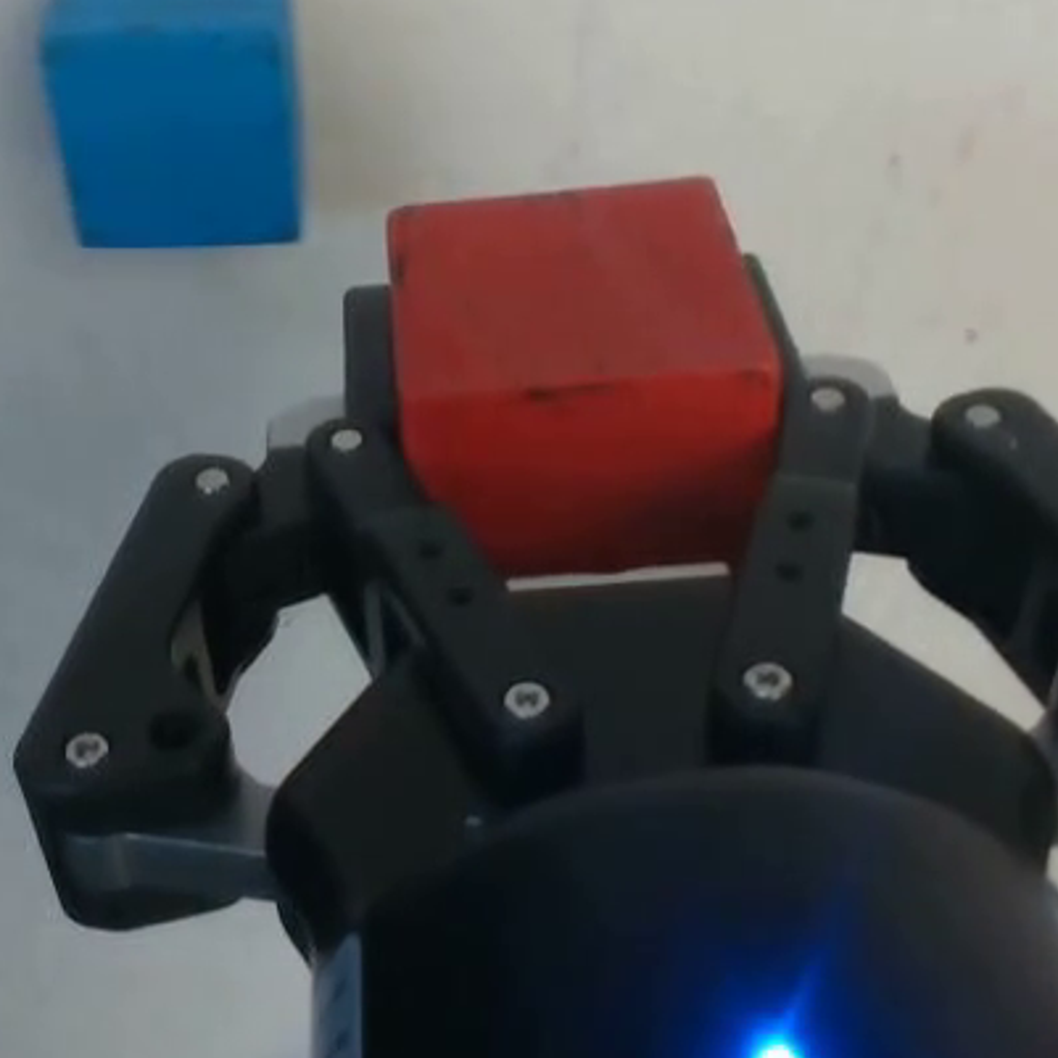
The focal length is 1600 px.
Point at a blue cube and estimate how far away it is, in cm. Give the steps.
Location: (172, 88)
Edge pixels: (49, 102), (297, 91)
Size in the image = √((297 - 49)² + (102 - 91)²) = 248 px
True size ≈ 5.1 cm
Depth = focal length · true size / size in the image = 1600 · 5.1 / 248 = 32.9 cm
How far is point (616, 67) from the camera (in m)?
0.381
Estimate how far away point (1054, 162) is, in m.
0.396
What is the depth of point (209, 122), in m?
0.337
